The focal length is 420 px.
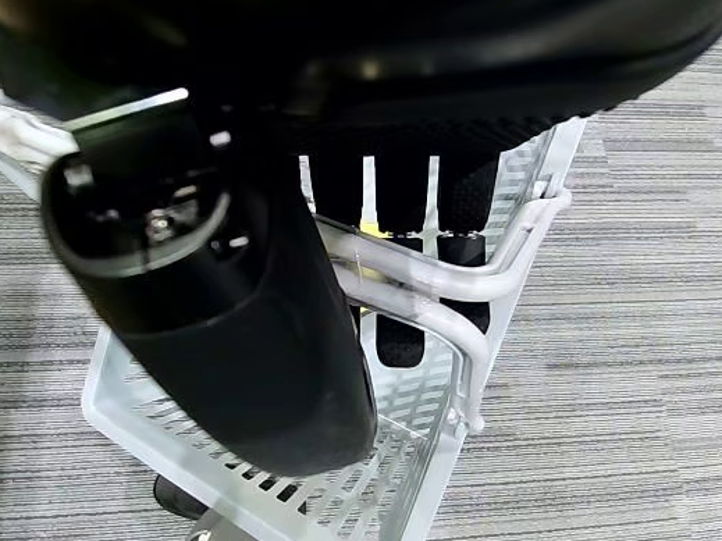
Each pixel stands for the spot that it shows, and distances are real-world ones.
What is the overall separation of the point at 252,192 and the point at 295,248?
0.01 m

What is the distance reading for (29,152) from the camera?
0.368 feet

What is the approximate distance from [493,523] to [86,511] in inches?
21.68

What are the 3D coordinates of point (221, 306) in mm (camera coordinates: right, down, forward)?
(-19, 5, 57)

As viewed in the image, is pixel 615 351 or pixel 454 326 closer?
pixel 454 326

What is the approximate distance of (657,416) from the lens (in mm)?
629

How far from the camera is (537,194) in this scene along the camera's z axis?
0.19 m

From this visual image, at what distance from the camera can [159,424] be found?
305 mm

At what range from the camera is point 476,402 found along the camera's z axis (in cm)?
14.0

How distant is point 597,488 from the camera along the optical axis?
0.59 metres

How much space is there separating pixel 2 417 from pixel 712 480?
1035 millimetres

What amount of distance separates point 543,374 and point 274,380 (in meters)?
0.66

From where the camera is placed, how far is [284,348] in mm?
68

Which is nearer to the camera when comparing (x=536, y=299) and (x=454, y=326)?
(x=454, y=326)

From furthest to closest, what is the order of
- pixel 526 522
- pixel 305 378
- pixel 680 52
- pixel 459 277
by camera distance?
pixel 526 522 → pixel 459 277 → pixel 305 378 → pixel 680 52

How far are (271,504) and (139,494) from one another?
42.1 cm

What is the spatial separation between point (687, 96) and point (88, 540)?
126.3 centimetres

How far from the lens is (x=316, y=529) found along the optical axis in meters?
0.26

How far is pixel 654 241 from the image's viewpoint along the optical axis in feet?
2.38

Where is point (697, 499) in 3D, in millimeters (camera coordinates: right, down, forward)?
(502, 342, 594)

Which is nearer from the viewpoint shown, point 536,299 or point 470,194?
point 470,194

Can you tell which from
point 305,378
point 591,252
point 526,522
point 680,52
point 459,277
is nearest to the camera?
point 680,52

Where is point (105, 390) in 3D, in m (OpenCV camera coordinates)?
(-0.189, 0.088, 0.312)
